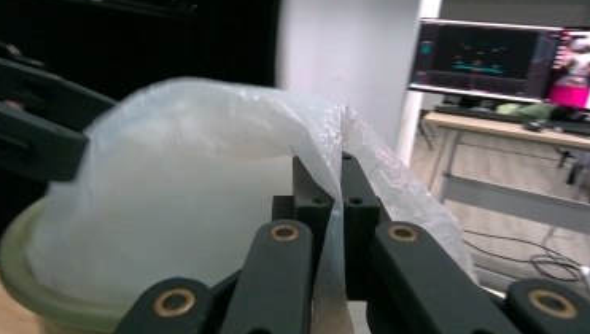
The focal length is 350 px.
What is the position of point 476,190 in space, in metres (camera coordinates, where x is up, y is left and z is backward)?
(-0.119, -0.946, -1.811)

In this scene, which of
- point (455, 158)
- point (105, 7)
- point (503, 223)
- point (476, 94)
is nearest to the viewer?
point (105, 7)

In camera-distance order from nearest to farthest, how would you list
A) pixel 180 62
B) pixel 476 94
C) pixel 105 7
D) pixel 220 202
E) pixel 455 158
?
1. pixel 220 202
2. pixel 105 7
3. pixel 180 62
4. pixel 476 94
5. pixel 455 158

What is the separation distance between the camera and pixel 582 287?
1657mm

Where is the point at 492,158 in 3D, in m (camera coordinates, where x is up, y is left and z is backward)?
(0.099, -2.182, -3.829)

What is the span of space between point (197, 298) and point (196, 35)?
1605 mm

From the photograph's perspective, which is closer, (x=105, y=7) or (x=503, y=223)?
(x=105, y=7)

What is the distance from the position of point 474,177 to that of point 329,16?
7.145 feet

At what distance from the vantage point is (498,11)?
7.108 m

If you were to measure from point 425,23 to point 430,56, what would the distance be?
6.43 inches

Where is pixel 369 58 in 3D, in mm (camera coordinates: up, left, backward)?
(565, -386, -1775)

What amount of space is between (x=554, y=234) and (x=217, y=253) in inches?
103.33

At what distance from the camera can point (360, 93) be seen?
6.042ft

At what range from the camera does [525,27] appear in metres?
1.562

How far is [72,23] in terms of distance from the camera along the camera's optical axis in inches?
40.84

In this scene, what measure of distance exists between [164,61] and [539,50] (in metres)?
1.664

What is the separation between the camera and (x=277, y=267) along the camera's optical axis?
0.063 m

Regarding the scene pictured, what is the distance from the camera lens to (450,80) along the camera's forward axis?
1.720 m

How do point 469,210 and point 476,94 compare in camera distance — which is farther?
point 469,210

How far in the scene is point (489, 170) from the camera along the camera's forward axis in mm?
3375

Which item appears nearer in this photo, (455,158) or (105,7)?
(105,7)

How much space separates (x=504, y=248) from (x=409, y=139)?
826mm

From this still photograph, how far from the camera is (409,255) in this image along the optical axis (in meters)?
0.067
